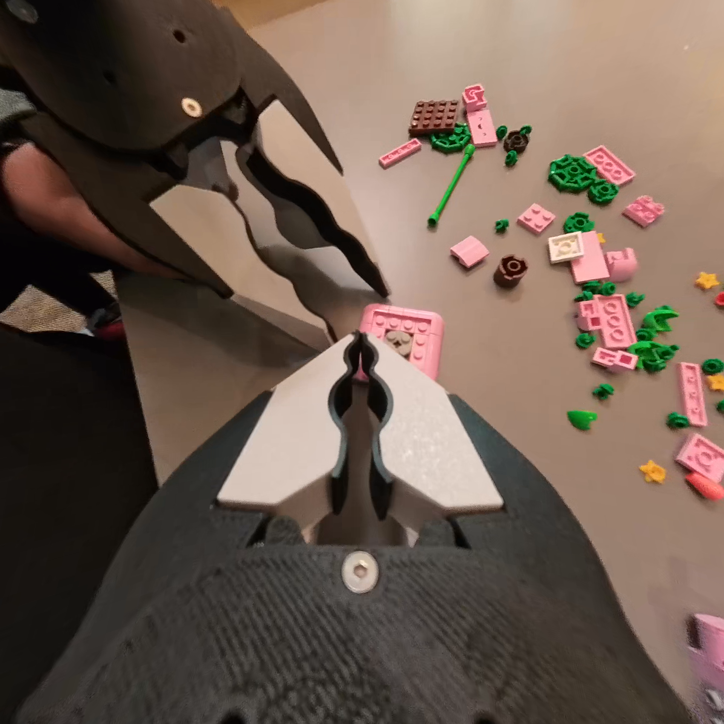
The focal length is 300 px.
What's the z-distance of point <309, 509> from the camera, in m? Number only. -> 0.069
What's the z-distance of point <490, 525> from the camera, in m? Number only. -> 0.060
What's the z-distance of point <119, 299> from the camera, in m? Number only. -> 0.198
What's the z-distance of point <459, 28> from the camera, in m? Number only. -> 0.258
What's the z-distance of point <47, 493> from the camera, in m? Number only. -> 0.135
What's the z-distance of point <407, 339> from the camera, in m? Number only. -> 0.166
